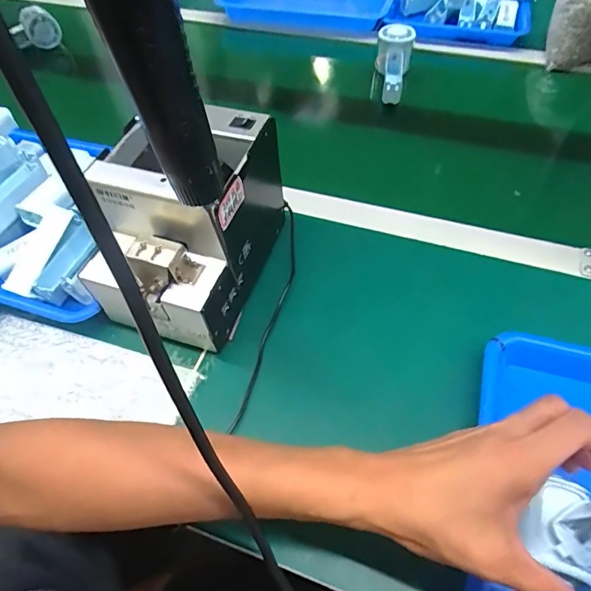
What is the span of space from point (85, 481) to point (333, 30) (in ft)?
2.95

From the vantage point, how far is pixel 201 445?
0.770 feet

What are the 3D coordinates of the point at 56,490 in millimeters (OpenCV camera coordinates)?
(-147, 120, 270)

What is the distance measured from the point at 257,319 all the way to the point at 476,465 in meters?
0.25

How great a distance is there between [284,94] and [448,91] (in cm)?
48.0

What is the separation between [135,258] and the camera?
0.36m

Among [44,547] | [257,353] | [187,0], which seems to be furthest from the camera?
[187,0]

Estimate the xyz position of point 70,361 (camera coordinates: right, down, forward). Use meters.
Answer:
(-0.219, 0.064, 0.426)

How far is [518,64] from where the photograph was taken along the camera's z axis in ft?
2.53

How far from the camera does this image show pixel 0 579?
484 millimetres

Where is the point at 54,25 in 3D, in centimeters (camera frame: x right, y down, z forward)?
(-42.9, -48.1, 78.1)

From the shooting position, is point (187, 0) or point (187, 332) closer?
point (187, 332)

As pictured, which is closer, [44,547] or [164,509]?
[164,509]

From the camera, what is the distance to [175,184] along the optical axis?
0.858 feet

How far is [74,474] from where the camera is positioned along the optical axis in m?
0.27

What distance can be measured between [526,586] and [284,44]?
95.2 centimetres

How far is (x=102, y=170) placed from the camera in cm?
37.1

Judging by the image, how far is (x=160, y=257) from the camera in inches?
14.43

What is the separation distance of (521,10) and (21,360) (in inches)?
36.00

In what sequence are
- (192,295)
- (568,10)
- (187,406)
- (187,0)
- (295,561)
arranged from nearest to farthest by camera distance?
(187,406)
(295,561)
(192,295)
(568,10)
(187,0)

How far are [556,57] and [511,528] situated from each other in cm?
73.6

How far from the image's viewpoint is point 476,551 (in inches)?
9.60

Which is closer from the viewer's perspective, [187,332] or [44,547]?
[187,332]
